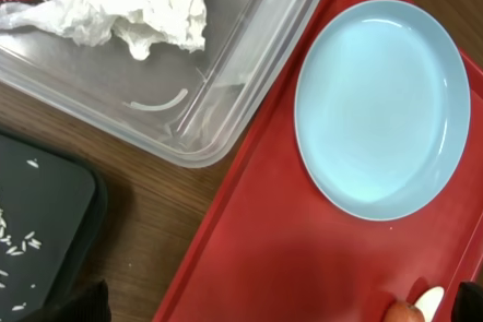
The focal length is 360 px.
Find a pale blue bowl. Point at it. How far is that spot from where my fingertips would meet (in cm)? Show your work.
Where the fingertips would meet: pixel (280, 300), depth ≈ 9.5 cm
Pale blue bowl: pixel (384, 91), depth ≈ 31.7 cm
Ahead = object depth - fingertip depth = 31.7 - 9.5 = 22.2 cm
Right of the fingertips ≈ 9.1 cm
Down from the fingertips ≈ -10.8 cm
Distance = √(ahead² + right² + down²) = √(22.2² + 9.1² + (-10.8)²) = 26.3 cm
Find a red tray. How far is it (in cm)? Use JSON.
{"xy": [296, 271], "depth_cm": 30.7}
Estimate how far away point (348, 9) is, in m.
0.279
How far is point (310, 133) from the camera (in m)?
0.293
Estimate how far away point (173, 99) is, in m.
0.245
